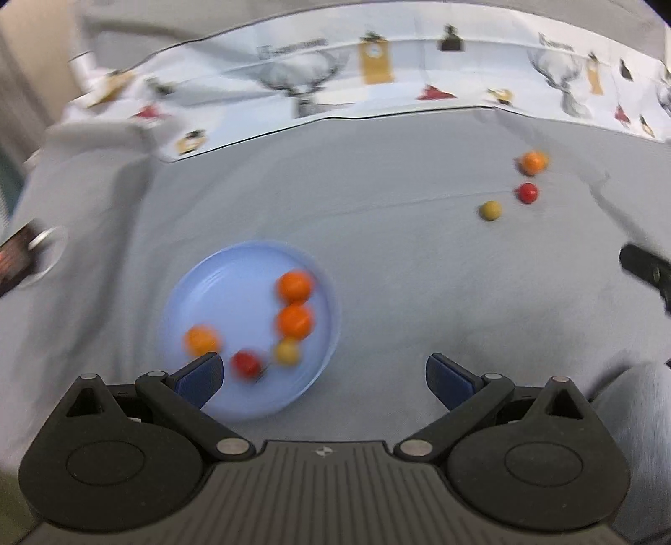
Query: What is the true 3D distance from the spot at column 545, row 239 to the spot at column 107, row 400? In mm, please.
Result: approximately 451 mm
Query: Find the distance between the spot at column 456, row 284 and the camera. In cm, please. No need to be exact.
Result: approximately 32 cm
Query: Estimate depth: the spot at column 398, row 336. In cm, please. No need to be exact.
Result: approximately 30 cm
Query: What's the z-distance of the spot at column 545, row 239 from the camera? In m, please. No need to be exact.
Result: approximately 0.34 m
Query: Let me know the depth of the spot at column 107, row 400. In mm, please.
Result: approximately 68 mm
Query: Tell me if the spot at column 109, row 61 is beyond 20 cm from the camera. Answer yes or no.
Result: yes
